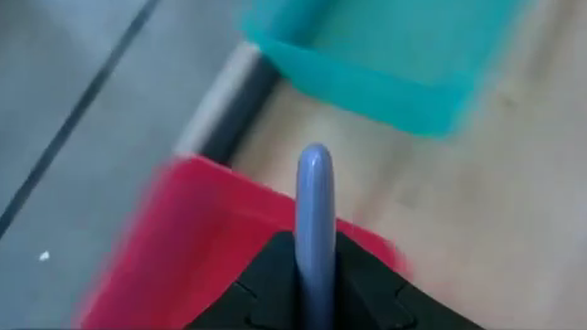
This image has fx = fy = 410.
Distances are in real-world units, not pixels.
From the spot at (247, 188) to the spot at (562, 98) it is 7 in.
The depth of the spot at (242, 71) is 11 in.
Between the spot at (242, 71) and the spot at (183, 302), the distance is 6 in.
Between the spot at (247, 188) and the spot at (377, 329), the one closer to the camera is the spot at (377, 329).
The picture puts the spot at (183, 302) at a depth of 9 in.
Looking at the spot at (562, 98) and the spot at (347, 300), what sits nearer the lens is the spot at (347, 300).
From the look of it, the spot at (309, 246) is 3 in from the camera.
As the crow flies, the spot at (377, 329) to the spot at (309, 246) is 1 in.
